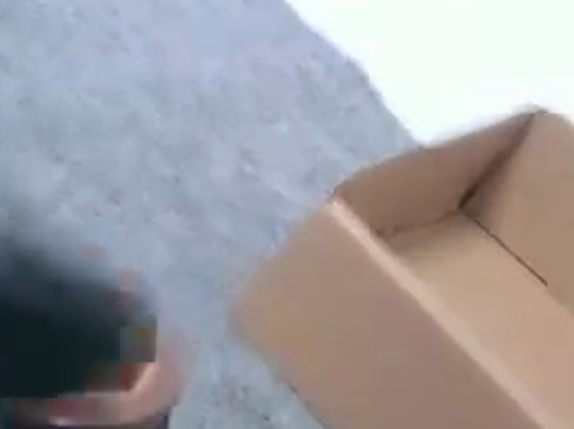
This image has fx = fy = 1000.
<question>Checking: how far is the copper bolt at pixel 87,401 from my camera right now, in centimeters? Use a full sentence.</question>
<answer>The depth of the copper bolt at pixel 87,401 is 10.4 centimeters.</answer>
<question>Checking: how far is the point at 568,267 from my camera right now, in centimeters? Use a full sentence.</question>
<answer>The depth of the point at 568,267 is 49.9 centimeters.</answer>
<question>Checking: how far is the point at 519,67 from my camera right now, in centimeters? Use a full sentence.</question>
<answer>The depth of the point at 519,67 is 52.4 centimeters.</answer>
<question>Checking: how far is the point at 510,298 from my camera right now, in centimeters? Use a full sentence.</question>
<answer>The depth of the point at 510,298 is 48.4 centimeters.</answer>
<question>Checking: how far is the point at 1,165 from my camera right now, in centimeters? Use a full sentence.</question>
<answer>The depth of the point at 1,165 is 37.0 centimeters.</answer>
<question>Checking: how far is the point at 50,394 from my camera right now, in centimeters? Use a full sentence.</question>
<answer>The depth of the point at 50,394 is 9.9 centimeters.</answer>
